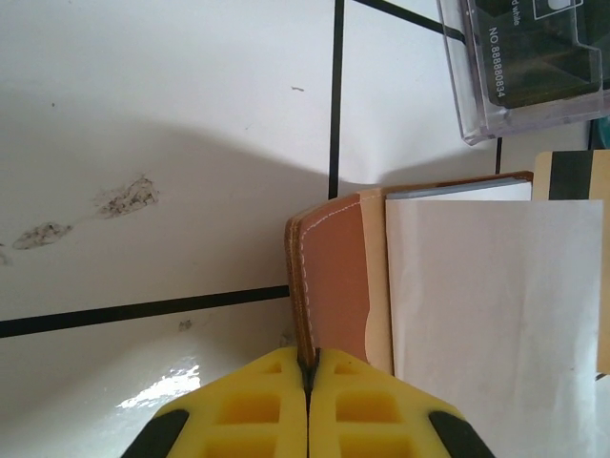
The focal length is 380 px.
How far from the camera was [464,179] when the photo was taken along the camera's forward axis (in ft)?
0.549

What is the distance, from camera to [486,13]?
0.148 m

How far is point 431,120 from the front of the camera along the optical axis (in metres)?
0.154

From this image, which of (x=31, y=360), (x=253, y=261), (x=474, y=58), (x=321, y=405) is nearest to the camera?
(x=321, y=405)

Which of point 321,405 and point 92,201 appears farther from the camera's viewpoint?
point 92,201

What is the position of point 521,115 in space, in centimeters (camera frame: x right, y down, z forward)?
(9.3, -4.9, 15.9)

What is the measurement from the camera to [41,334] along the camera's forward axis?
0.292 ft

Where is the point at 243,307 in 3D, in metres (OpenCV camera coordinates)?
(-0.019, 0.024, 0.117)

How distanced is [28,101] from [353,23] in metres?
0.100

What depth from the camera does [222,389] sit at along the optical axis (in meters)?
0.071

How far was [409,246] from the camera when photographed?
0.123 metres

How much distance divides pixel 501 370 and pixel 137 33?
131 mm

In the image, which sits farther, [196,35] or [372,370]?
[196,35]

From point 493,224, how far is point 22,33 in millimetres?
121

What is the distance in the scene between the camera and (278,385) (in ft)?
0.238

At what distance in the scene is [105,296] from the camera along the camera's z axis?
0.314 ft

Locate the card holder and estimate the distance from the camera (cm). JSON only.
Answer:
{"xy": [329, 272], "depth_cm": 11.9}

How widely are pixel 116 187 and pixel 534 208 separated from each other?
106 mm
